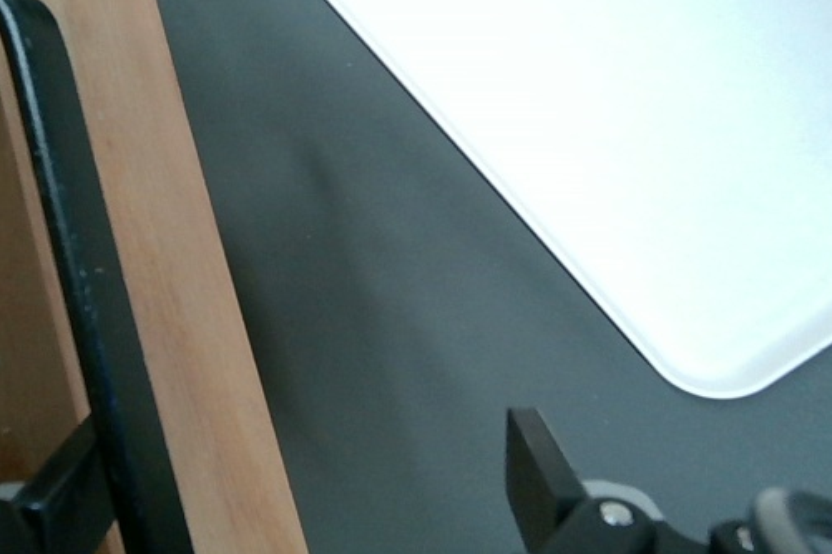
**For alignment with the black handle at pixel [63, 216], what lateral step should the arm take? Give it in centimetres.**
left 4.9

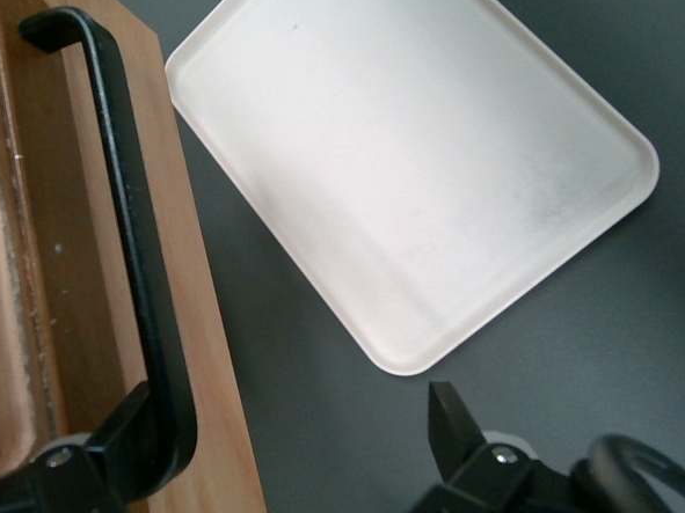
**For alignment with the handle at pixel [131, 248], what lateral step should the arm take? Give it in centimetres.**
left 5.0

